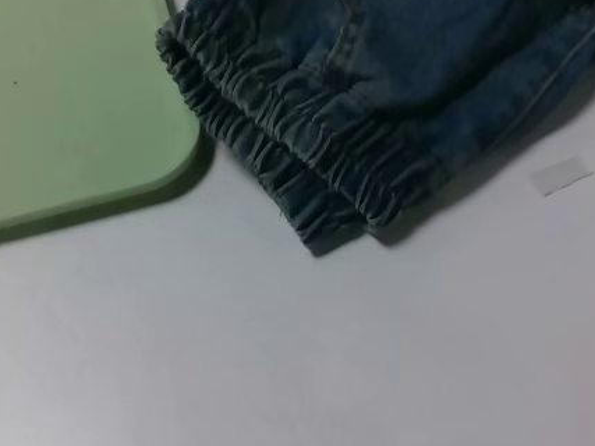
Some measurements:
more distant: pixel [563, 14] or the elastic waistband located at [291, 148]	Pixel [563, 14].
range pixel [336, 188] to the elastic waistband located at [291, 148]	2.6cm.
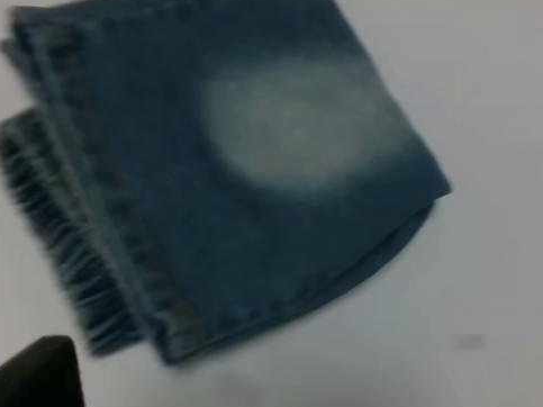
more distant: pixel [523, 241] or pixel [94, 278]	Pixel [523, 241].
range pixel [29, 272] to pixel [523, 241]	31.1cm.
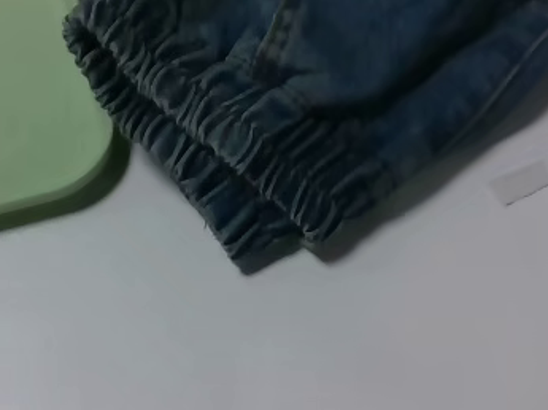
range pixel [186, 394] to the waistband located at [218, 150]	9.1cm.
